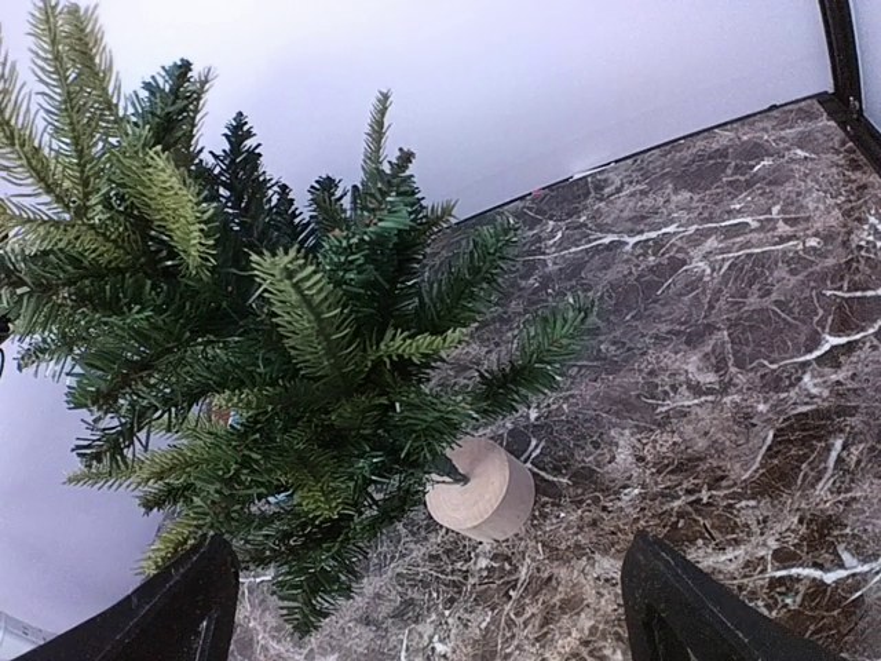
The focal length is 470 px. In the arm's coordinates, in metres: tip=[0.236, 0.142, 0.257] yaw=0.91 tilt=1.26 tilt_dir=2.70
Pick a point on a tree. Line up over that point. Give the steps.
Tree: at (167, 274)
Where the gripper would land: (647, 625)
Offset right in the picture: about -0.093 m
Offset up in the picture: about 0.110 m
Picture right, in the arm's axes = (cos(yaw), sin(yaw)) = (cos(0.91), sin(0.91)) = (0.614, 0.790)
Picture up, in the arm's axes = (-sin(yaw), cos(yaw)) = (-0.790, 0.614)
Move = offset right * picture right + offset up * picture up = -0.093 * (0.614, 0.790) + 0.110 * (-0.790, 0.614) = (-0.144, -0.006) m
New position = tip + move = (0.236, 0.142) + (-0.144, -0.006) = (0.092, 0.136) m
Distance to move = sqrt((-0.144)^2 + (-0.006)^2) = 0.144 m
Lined up already (within 0.02 m)? 0.144 >= 0.02, so no
